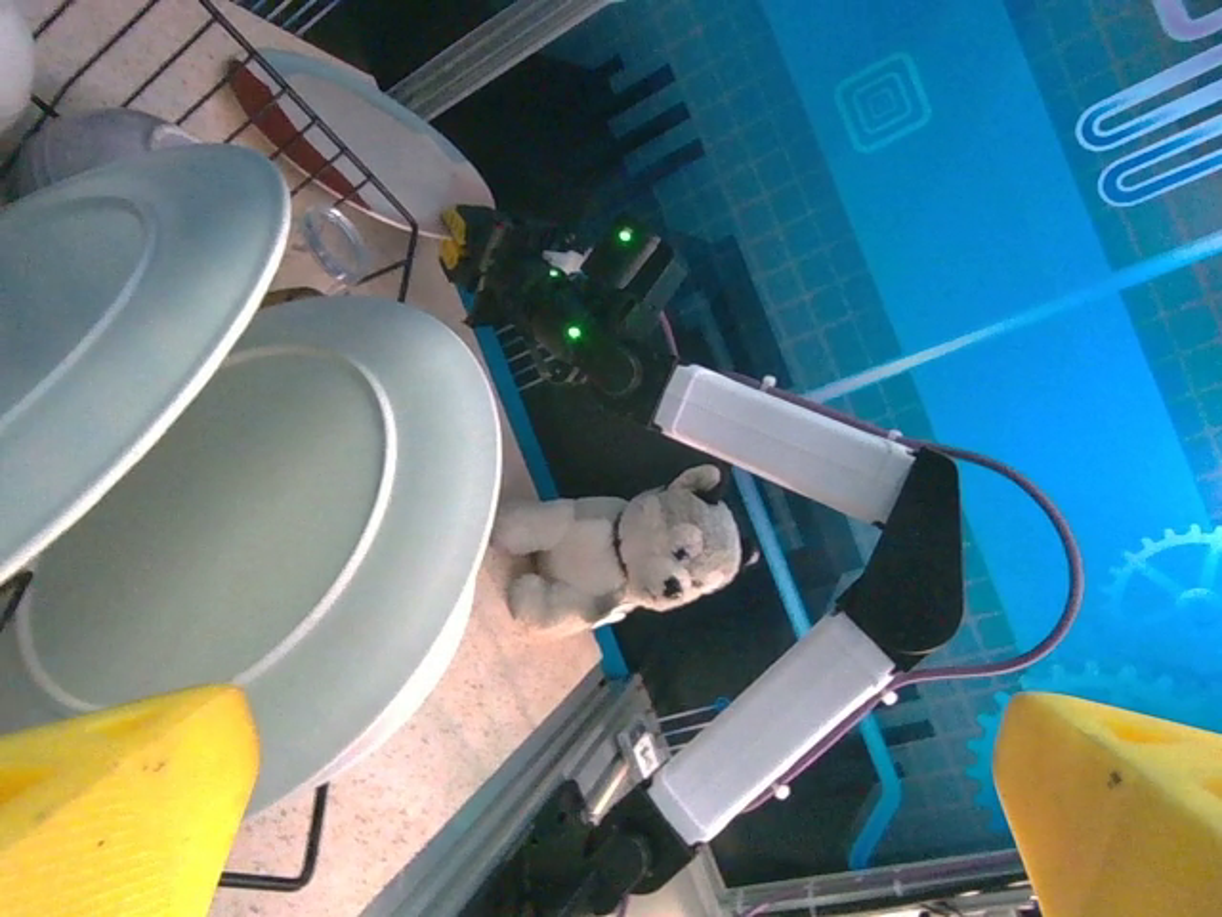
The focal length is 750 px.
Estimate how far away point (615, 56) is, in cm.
80.3
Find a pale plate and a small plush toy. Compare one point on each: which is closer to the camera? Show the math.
Pale plate: pixel (291, 549), depth ≈ 28.0 cm
Small plush toy: pixel (659, 549), depth ≈ 64.5 cm
Compare the depths: 28.0 < 64.5
Closer: pale plate
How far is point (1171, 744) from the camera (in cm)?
7.4
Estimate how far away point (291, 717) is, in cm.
24.7
